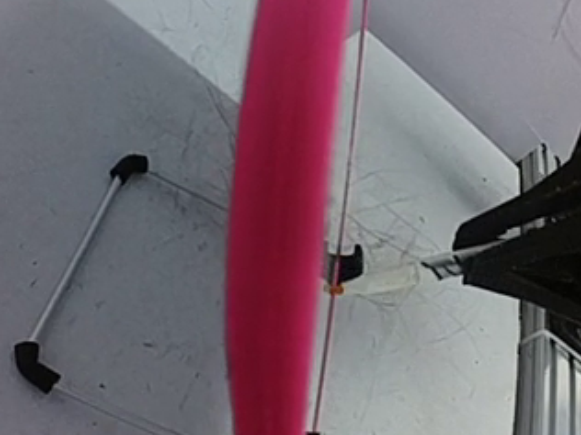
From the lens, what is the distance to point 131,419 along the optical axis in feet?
0.934

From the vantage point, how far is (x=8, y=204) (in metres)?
0.302

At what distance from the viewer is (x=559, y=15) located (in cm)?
63.2

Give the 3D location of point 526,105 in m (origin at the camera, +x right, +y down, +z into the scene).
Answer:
(0.286, -0.131, 0.711)

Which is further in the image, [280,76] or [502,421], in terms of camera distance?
[502,421]

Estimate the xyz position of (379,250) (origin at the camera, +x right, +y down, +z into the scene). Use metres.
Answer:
(0.067, 0.025, 0.472)

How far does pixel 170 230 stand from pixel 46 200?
75 mm

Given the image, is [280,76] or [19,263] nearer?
[280,76]

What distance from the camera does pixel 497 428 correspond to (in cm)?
44.2

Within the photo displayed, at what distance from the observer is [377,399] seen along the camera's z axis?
1.273 feet

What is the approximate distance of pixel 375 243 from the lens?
0.475m

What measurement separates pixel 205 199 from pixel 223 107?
9.1cm

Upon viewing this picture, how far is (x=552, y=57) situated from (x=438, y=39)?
13.7 cm

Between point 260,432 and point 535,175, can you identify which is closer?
point 260,432

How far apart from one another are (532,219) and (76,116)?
26.6cm

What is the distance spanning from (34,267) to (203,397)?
0.358 ft

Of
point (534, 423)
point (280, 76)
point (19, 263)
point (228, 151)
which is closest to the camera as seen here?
point (280, 76)

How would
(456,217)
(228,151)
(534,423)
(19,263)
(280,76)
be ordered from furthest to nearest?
(456,217) > (534,423) > (228,151) > (19,263) > (280,76)

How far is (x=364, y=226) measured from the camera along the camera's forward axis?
0.477 metres

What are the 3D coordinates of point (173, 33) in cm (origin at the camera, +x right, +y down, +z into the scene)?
(-9.0, -14.0, 46.0)

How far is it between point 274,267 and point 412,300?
434mm

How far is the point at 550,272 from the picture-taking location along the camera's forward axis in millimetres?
247

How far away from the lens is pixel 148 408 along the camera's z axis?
29.3cm
